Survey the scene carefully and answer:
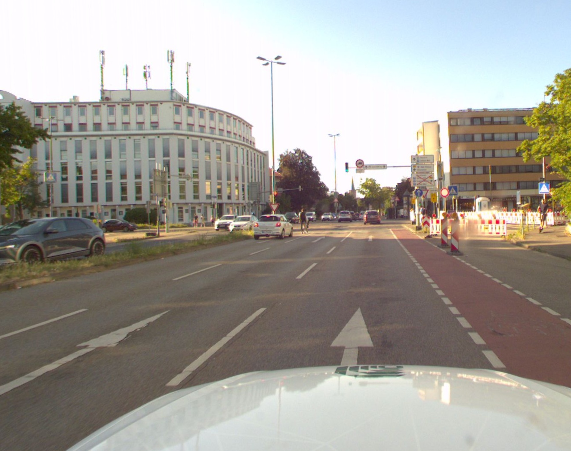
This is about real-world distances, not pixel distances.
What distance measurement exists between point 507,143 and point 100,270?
6977 cm

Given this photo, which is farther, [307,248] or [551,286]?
[307,248]

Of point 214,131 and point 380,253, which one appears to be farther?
point 214,131

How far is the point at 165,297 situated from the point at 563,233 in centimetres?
2030

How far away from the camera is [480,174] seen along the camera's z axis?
219ft

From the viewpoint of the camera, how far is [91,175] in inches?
3293

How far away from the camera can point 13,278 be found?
35.9 ft

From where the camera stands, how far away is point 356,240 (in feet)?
74.9

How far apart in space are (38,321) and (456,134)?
70.7 m

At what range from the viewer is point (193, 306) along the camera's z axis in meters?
7.41

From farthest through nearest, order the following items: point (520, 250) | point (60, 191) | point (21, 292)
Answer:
1. point (60, 191)
2. point (520, 250)
3. point (21, 292)

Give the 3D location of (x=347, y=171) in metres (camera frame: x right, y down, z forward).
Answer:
(5.48, -4.51, 34.74)

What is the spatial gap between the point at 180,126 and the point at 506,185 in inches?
2284

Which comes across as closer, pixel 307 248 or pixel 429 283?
pixel 429 283

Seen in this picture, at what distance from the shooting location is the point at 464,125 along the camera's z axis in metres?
66.8

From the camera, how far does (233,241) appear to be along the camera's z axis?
2359 centimetres

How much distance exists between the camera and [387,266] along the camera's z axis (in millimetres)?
11501

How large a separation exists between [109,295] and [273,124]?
28.0 m

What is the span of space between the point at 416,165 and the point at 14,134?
1070 inches

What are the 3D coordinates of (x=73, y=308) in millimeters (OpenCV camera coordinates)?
(-3461, 1368, 7958)

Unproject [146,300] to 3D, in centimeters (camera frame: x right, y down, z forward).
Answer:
(-245, 135, 842)

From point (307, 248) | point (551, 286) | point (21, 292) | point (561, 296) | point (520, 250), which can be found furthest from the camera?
point (307, 248)

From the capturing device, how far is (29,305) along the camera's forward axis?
8.38 m
